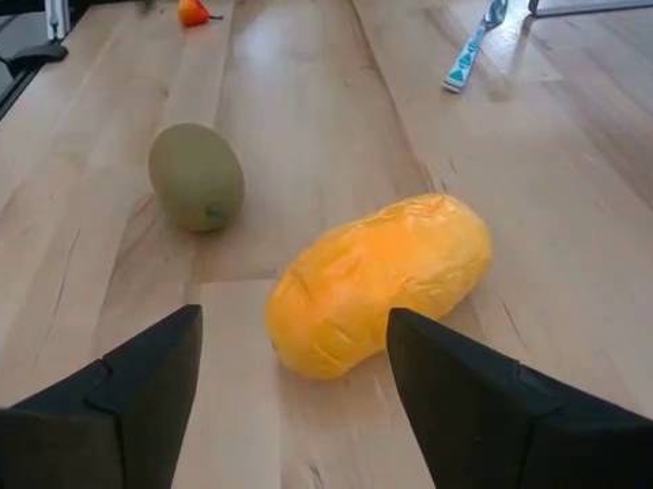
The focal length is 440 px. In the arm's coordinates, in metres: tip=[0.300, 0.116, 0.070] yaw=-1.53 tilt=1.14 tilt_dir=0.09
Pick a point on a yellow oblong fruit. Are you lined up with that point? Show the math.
Yellow oblong fruit: pixel (406, 258)
Going straight down, the gripper lands at: (315, 449)
Gap right in the image: about 0.040 m
Gap up in the image: about 0.051 m
Image right, in the arm's axes = (cos(yaw), sin(yaw)) = (cos(-1.53), sin(-1.53)) = (0.041, -0.999)
Image up, in the arm's axes = (-sin(yaw), cos(yaw)) = (0.999, 0.041)
Move = gap right * image right + gap up * image up = 0.040 * (0.041, -0.999) + 0.051 * (0.999, 0.041) = (0.053, -0.038) m
Goal = tip + move = (0.300, 0.116) + (0.053, -0.038) = (0.353, 0.078) m
Length of the move = sqrt(0.053^2 + (-0.038)^2) = 0.065 m
Lined up (within 0.02 m)? 0.065 >= 0.02, so no
